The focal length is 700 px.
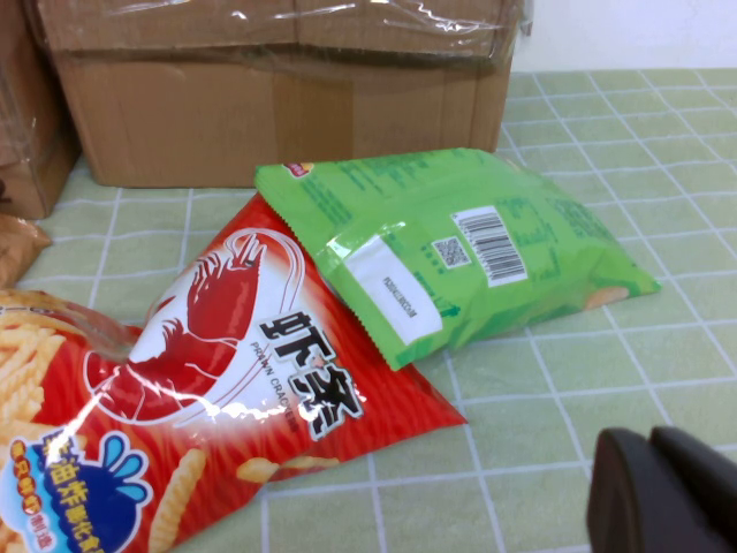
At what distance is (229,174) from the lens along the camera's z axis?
0.491m

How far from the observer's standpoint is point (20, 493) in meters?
0.244

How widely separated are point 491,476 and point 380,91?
0.253m

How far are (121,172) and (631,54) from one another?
0.463 metres

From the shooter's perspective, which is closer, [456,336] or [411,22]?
[456,336]

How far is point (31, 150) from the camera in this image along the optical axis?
442mm

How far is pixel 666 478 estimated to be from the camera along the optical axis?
97 mm

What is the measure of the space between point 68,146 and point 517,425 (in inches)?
14.50

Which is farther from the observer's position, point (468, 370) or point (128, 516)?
point (468, 370)

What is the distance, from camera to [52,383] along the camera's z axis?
0.846 feet

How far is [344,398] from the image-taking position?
30.6 cm

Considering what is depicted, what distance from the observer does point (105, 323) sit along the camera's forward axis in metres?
0.321

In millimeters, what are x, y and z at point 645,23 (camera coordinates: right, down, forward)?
(248, -240, 628)

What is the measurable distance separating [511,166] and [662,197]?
0.180m

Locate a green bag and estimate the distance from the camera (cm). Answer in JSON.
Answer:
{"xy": [461, 248], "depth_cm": 31.7}

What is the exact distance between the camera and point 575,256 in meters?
0.347

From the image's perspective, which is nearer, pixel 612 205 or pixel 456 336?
pixel 456 336

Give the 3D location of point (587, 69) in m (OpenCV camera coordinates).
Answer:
(0.205, -0.208, 0.655)
